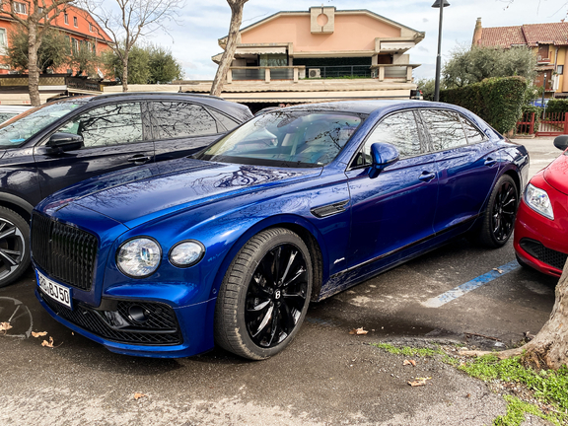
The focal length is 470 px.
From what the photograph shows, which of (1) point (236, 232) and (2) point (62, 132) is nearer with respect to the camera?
(1) point (236, 232)

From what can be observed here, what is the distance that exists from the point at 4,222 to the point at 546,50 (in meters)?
64.0

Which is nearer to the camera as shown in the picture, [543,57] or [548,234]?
[548,234]

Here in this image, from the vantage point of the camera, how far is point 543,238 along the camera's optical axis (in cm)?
380

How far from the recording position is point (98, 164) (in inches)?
180

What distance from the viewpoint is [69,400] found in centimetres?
246

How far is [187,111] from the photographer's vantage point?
5.33m

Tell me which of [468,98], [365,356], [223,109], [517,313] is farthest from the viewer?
[468,98]

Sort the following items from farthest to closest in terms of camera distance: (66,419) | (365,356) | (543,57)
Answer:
(543,57) → (365,356) → (66,419)

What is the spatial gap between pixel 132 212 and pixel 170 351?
0.80 meters

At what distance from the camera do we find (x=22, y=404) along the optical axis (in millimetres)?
2434

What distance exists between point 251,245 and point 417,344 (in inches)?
52.2

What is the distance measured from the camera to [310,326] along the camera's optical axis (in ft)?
11.0

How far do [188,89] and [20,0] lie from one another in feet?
34.5

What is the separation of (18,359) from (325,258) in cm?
206

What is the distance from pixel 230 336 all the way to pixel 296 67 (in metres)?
29.7

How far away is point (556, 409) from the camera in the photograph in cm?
230

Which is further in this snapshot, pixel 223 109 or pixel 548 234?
pixel 223 109

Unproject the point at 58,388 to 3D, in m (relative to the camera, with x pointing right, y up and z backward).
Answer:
(-1.26, -0.98, -2.58)

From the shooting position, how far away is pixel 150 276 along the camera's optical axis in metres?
2.44

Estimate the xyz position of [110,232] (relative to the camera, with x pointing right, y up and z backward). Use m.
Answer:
(-0.95, -0.10, -2.53)

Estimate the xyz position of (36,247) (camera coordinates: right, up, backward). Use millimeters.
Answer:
(-1649, -227, -3090)

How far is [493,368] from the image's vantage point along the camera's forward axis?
2.66 m
